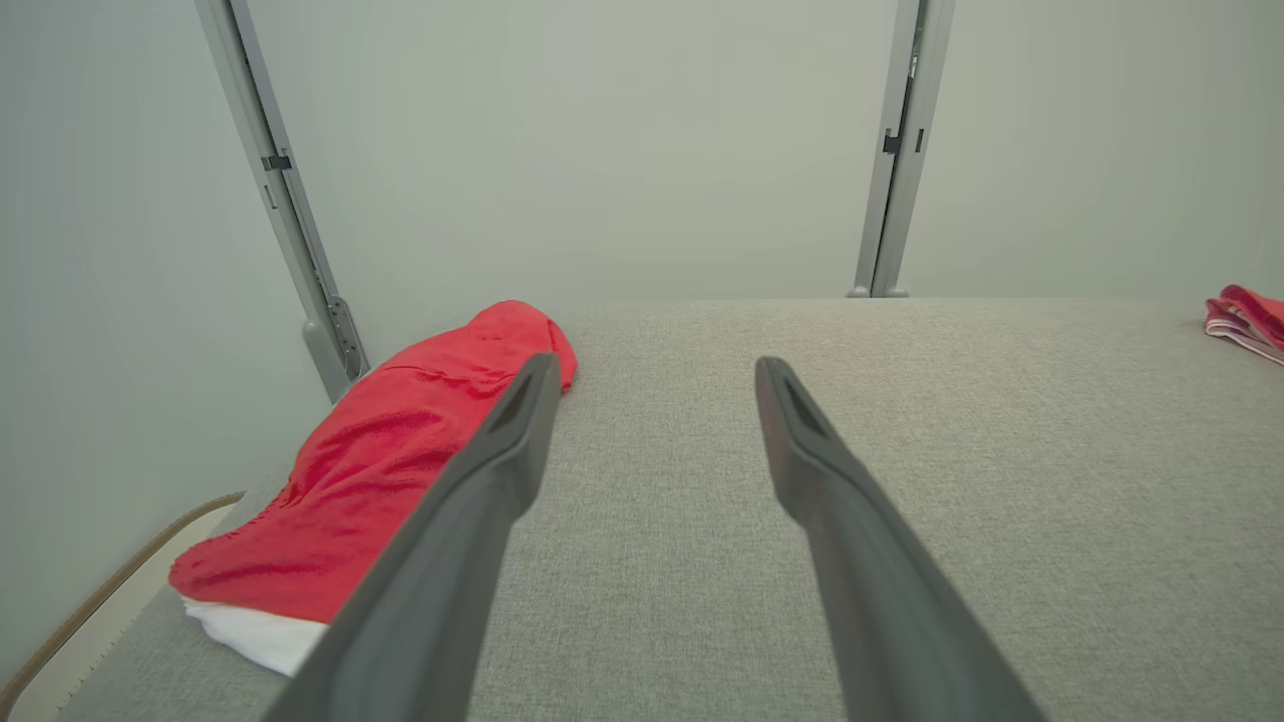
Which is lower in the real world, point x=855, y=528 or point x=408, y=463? point x=408, y=463
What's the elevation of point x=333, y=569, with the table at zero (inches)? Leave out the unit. 0.6
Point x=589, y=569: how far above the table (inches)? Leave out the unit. 0.0
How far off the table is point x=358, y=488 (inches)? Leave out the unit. 1.4
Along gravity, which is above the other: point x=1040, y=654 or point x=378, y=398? point x=378, y=398
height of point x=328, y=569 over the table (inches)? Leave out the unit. 0.6
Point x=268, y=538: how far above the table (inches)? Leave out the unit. 1.2
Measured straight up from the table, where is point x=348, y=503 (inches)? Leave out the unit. 1.3
